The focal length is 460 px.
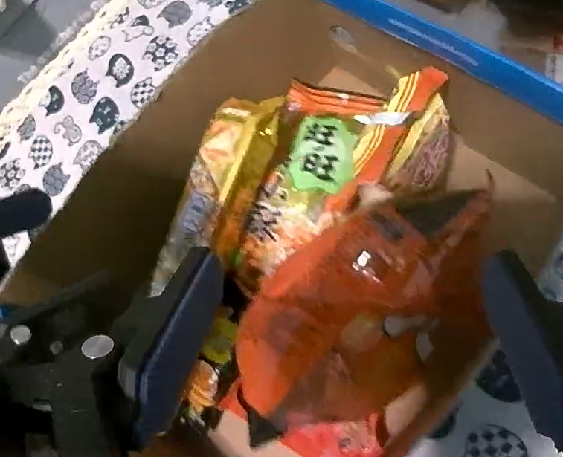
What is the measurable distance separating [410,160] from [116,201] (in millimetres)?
187

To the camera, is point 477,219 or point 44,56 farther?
point 44,56

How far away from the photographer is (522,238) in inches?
10.57

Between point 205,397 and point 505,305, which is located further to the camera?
point 205,397

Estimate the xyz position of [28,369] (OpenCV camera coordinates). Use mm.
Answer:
(-54, 32, 85)

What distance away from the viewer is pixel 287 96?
32.3 centimetres

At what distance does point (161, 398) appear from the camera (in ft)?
0.28

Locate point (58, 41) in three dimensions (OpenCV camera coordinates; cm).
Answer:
(-28.4, -21.3, 48.6)

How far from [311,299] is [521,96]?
146 mm

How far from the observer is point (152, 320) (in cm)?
9.3

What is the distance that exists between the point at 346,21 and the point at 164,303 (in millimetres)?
249

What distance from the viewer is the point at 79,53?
47.6 cm

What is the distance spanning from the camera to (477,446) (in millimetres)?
235

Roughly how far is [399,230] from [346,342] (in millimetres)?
56

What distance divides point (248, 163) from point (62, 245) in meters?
0.14

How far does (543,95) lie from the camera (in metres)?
0.19

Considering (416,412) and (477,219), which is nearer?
(477,219)

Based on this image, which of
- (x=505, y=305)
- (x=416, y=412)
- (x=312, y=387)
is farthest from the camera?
(x=416, y=412)

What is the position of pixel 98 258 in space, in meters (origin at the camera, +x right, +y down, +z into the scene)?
(-0.129, 0.025, 0.306)

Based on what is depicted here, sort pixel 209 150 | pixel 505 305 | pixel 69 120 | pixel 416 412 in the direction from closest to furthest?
pixel 505 305 → pixel 416 412 → pixel 209 150 → pixel 69 120

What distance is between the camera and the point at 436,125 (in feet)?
0.82

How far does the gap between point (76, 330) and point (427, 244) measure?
147mm

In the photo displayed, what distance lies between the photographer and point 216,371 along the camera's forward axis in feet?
0.94
